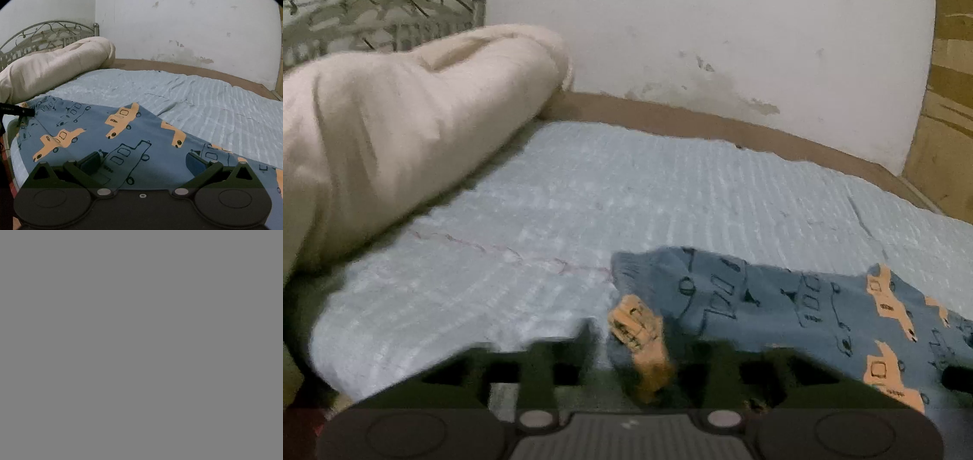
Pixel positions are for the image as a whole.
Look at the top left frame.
What's the depth of the spot at pixel (x=178, y=32) in this frame? Tell me briefly.
Roughly 43.7 in.
What's the depth of the pale blue bedspread at (x=203, y=99) in this frame? Tell me briefly.
Roughly 13.0 in.
What's the depth of the spot at pixel (x=155, y=103) in this frame? Tell me briefly.
Roughly 12.3 in.
What's the depth of the spot at pixel (x=210, y=43) in this frame? Tell me briefly.
Roughly 39.9 in.
What's the depth of the spot at pixel (x=228, y=126) in this frame? Tell me briefly.
Roughly 8.7 in.
